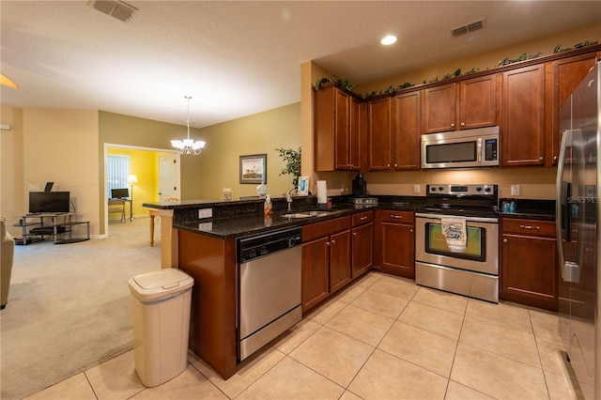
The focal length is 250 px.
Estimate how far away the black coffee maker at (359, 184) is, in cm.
394.3
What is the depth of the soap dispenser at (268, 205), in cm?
258.0
